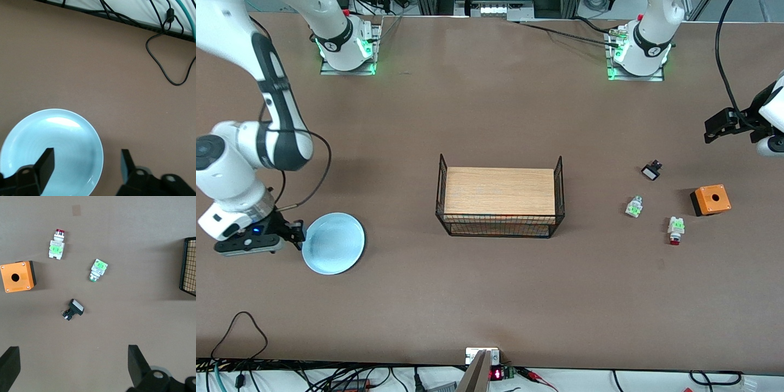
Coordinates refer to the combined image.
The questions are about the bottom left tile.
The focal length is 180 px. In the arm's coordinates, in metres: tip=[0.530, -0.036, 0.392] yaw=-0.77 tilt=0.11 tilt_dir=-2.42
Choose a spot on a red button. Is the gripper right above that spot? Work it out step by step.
Red button: pixel (57, 244)
Where the gripper would land: (84, 275)
Offset right in the image ≈ -0.072 m
Offset up in the image ≈ 0.094 m
Image right, in the arm's axes = (cos(yaw), sin(yaw)) = (cos(-0.77), sin(-0.77)) = (0.718, -0.696)
Image up, in the arm's axes = (-sin(yaw), cos(yaw)) = (0.696, 0.718)
Move = offset right * image right + offset up * image up = -0.072 * (0.718, -0.696) + 0.094 * (0.696, 0.718) = (0.014, 0.118) m
New position = tip + move = (0.530, -0.036) + (0.014, 0.118) = (0.544, 0.082) m
Length of the move = sqrt(0.014^2 + 0.118^2) = 0.119 m
Lined up (within 0.02 m)? 0.119 >= 0.02, so no
